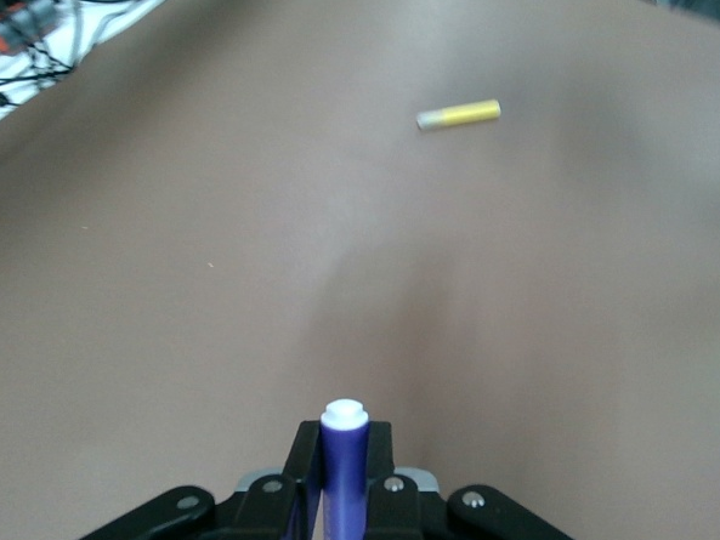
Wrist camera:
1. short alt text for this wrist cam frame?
Robot gripper above a brown surface with two markers
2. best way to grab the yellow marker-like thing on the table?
pinch it across its sides
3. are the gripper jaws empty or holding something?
holding something
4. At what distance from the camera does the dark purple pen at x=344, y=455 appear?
Looks like 0.144 m.
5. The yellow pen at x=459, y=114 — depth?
Depth: 0.667 m.
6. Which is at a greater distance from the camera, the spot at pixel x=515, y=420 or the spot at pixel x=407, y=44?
The spot at pixel x=407, y=44 is more distant.
